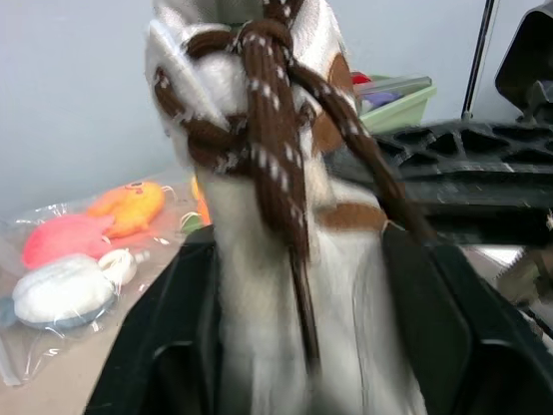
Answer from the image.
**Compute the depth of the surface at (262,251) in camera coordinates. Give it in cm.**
7.3 centimeters

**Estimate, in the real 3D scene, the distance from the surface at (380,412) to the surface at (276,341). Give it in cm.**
2.9 centimeters

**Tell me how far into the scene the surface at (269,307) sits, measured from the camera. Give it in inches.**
2.9 inches

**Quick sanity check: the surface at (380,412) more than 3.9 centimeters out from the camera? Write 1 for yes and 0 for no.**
1

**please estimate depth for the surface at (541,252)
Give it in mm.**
108 millimeters

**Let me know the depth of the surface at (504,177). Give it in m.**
0.094 meters

